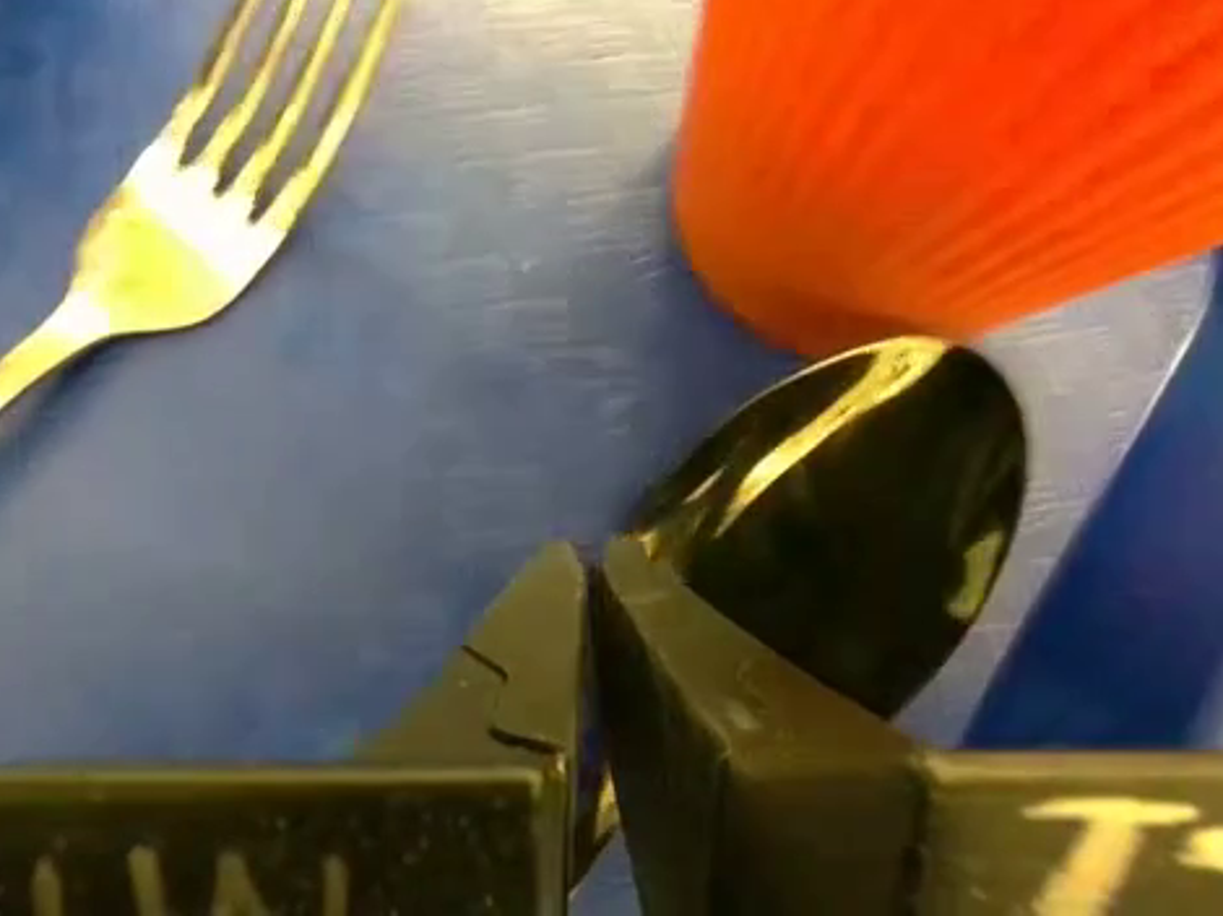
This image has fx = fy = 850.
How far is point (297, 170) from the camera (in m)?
0.13
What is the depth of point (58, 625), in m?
0.11
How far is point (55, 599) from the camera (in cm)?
11.5
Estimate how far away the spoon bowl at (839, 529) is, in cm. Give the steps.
Actual span ≈ 4.2 cm
Edges: (742, 406), (992, 589)
Span in pixels = sqrt((992 - 742)^2 + (589 - 406)^2) = 310 px
Distance from the camera = focal length * actual span / span in pixels = 850 * 4.2 / 310 = 11.5 cm
